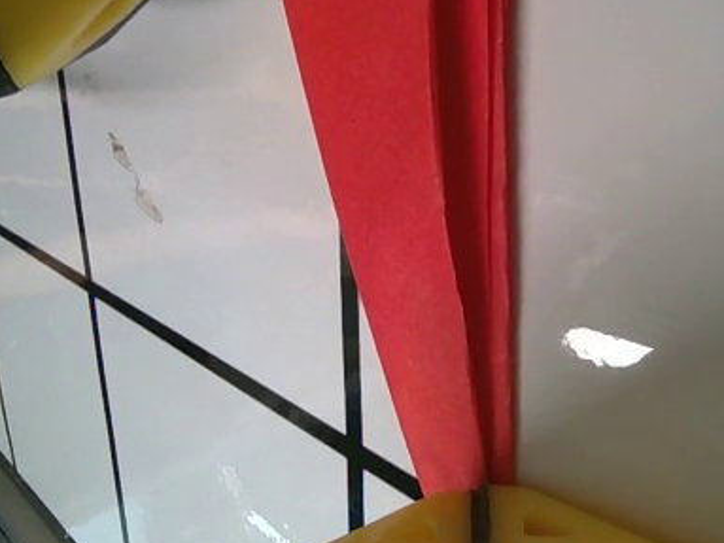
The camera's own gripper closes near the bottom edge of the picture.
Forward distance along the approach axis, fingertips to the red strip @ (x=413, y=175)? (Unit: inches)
0.6 in.
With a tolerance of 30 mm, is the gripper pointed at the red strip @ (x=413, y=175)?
No.
